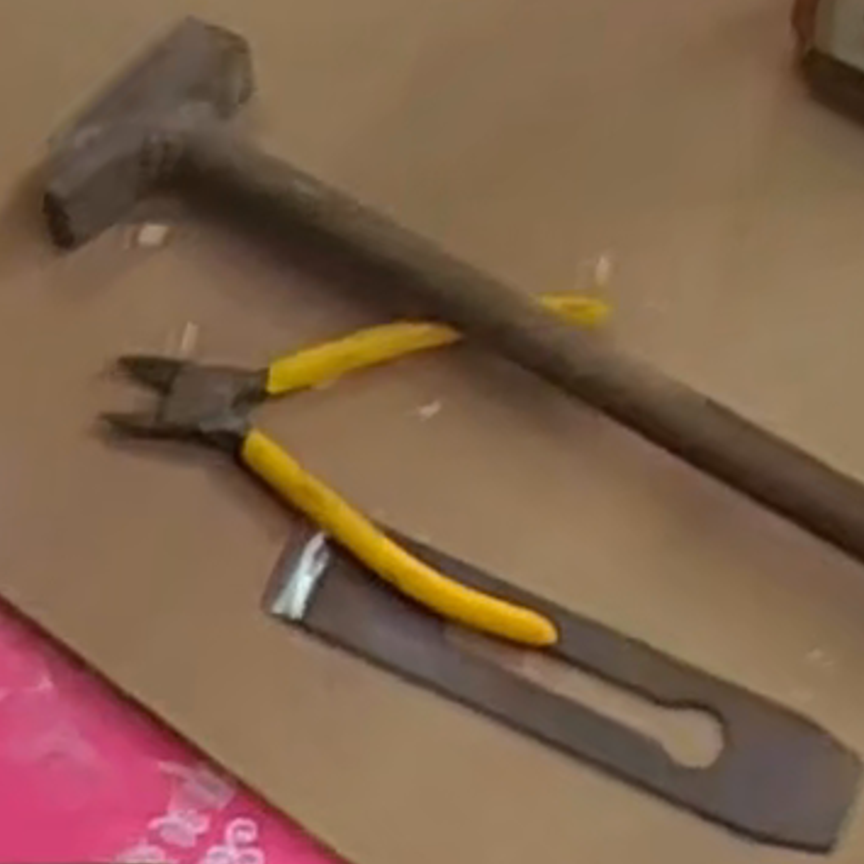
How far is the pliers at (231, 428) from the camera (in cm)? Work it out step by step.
Edges: (118, 360), (557, 641)
Real span across the view ≈ 15.5 cm
Span in the image = √((557 − 118)² + (641 − 360)²) = 521 px
Focal length ≈ 1840 px
Distance from the camera = focal length × real span / span in the image = 1840 × 15.5 / 521 = 54.7 cm
